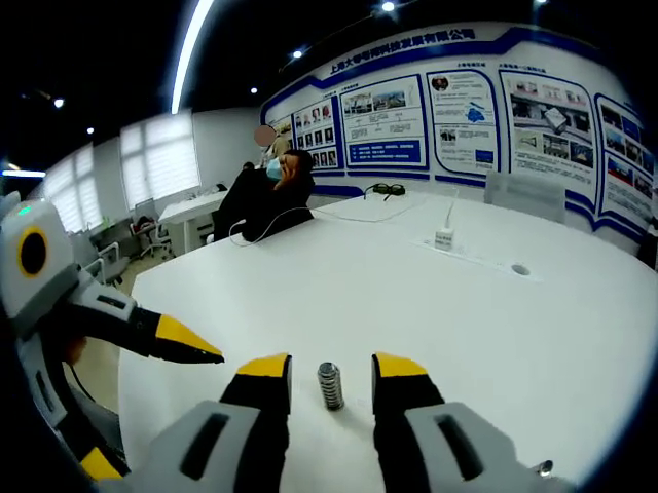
Query: Estimate the distance from the camera to the small spring at 330,386. Roughly is fine.
Result: Estimated at 5 in.
Query: How much further from the camera does the person at 276,193 appear to be than the white table at 411,299? Roughly is fine.
Result: 12 in more distance.
Query: Check if the charger at 445,238 is closer to camera than the spot at 304,84. Write 1 for yes and 0 for no.
Result: 1
Query: Calculate the distance from the white table at 411,299 to the small spring at 330,386. Roughly is fine.
Result: About 7 in.
